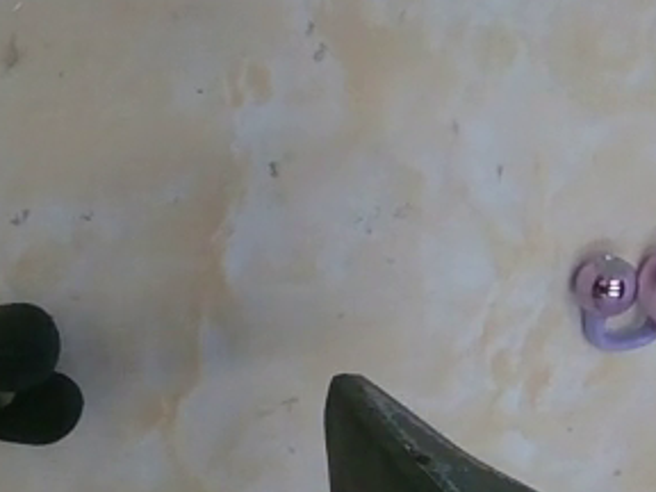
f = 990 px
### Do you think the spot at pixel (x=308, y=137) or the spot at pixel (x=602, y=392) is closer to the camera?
The spot at pixel (x=308, y=137)

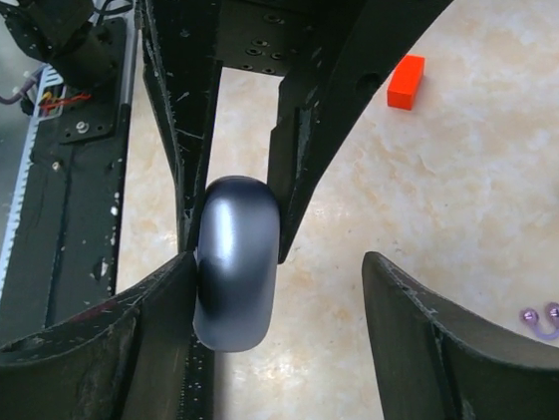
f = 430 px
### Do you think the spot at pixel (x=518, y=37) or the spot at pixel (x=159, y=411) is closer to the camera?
The spot at pixel (x=159, y=411)

